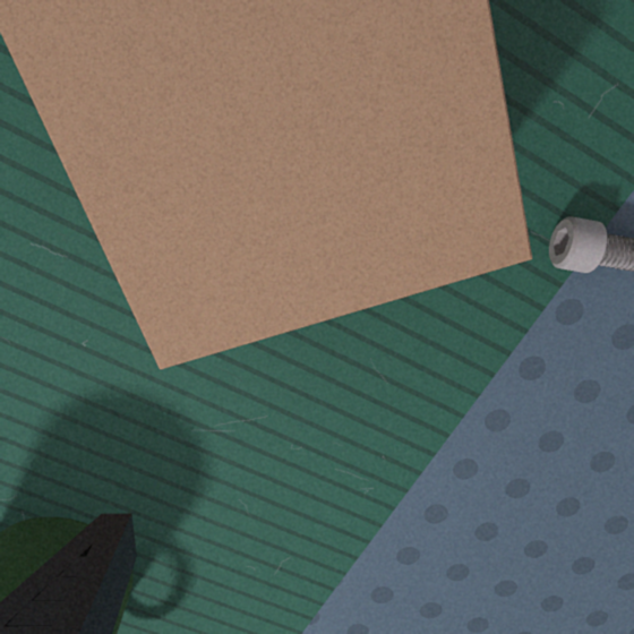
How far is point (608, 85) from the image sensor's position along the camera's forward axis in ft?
0.852

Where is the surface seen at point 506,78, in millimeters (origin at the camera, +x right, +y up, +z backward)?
(85, 107, -257)

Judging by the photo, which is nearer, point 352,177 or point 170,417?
point 352,177

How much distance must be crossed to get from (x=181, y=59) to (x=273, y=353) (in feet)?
0.556

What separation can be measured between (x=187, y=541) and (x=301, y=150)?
0.270m

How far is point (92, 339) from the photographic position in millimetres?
300

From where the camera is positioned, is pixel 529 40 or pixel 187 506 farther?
pixel 187 506

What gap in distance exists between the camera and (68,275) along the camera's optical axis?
0.286 metres

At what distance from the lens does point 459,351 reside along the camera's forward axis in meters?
0.309

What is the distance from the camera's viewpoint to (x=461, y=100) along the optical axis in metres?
0.173

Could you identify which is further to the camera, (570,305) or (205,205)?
(570,305)

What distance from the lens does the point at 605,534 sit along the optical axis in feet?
1.191

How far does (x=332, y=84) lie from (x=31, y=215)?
17.7cm

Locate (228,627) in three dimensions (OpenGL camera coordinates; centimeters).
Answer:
(-5.9, -20.8, -38.4)

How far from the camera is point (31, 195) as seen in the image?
0.888ft

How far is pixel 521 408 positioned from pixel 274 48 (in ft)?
0.792

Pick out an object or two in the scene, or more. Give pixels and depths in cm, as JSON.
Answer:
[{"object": "bolt", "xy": [589, 247], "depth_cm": 26.3}, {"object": "box", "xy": [275, 153], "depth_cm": 17.7}]

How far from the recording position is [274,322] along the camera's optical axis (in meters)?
0.199
